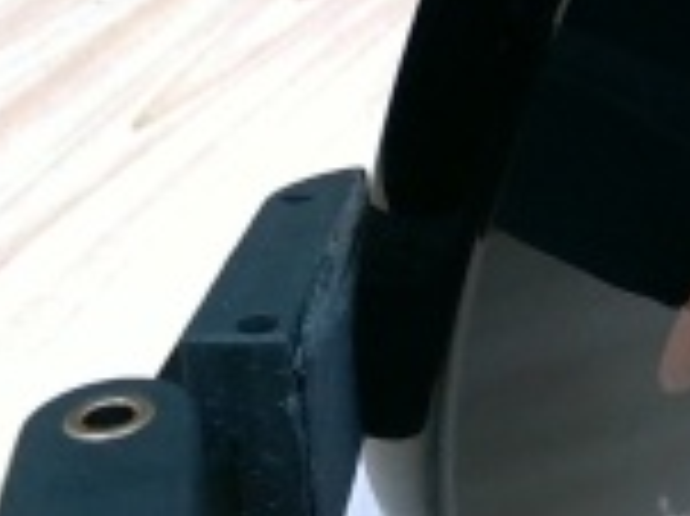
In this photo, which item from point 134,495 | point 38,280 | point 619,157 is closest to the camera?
point 134,495

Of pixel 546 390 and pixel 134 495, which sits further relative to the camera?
pixel 546 390

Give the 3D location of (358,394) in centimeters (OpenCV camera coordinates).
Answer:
(0.2, 1.3, 9.7)

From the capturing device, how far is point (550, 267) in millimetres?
93

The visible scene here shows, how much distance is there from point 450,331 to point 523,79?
0.024 meters

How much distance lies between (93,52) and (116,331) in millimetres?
112

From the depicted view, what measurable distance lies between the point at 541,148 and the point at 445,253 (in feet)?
0.042

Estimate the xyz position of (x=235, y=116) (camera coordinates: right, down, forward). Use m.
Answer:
(-0.031, -0.042, 0.308)

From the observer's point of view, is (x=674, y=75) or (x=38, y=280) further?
(x=38, y=280)

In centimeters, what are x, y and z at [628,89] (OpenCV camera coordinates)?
(2.5, -1.5, 8.6)

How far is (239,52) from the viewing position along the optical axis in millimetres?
328

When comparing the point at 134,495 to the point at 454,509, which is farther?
the point at 454,509

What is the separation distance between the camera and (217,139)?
0.303 metres

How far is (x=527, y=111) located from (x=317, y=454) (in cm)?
3.3

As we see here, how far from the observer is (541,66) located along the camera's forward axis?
81 mm

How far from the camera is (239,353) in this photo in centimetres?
7.8

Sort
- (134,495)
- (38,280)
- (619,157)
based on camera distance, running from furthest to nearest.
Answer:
(38,280)
(619,157)
(134,495)

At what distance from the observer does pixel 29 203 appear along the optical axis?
293 millimetres

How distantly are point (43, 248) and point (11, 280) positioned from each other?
0.012 metres

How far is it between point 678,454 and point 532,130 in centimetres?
5.6

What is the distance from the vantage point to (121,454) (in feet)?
0.237

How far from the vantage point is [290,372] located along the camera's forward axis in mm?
77

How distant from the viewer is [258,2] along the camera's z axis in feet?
1.126
